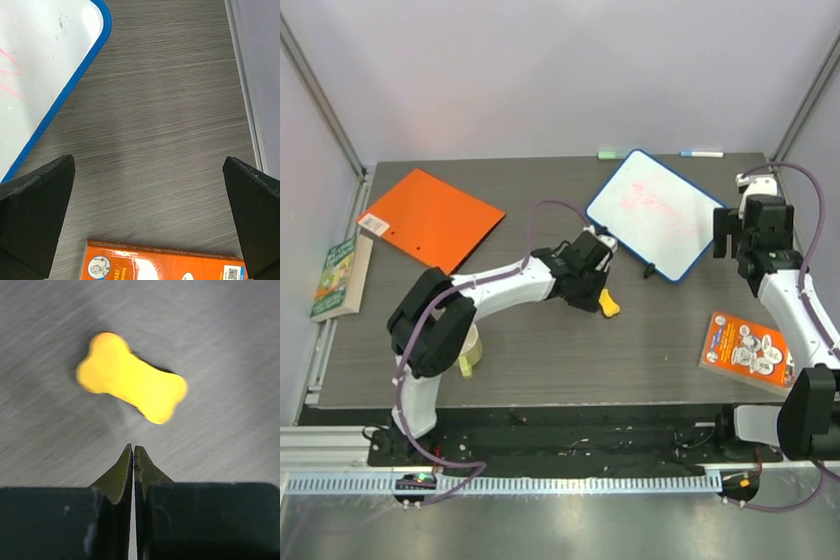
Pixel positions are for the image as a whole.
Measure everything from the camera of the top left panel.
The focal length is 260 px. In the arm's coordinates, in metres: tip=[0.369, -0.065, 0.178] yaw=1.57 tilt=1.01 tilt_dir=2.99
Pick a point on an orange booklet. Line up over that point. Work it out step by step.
Orange booklet: at (165, 265)
Spot straight below the gripper: (116, 161)
Offset right in the picture ≈ 0.055 m
Offset up in the picture ≈ -0.116 m
Picture right, in the arm's axes = (cos(yaw), sin(yaw)) = (cos(1.57), sin(1.57)) = (0.001, 1.000)
Picture up, in the arm's axes = (-sin(yaw), cos(yaw)) = (-1.000, 0.001)
Move = offset right × picture right + offset up × picture up = 0.055 × (0.001, 1.000) + (-0.116) × (-1.000, 0.001) = (0.116, 0.055) m
Goal = tip + move = (0.369, -0.065) + (0.116, 0.055) = (0.485, -0.010) m
Distance to move = √(0.116² + 0.055²) = 0.128 m
Lined up before moving (within 0.02 m)? 0.128 ≥ 0.02, so no
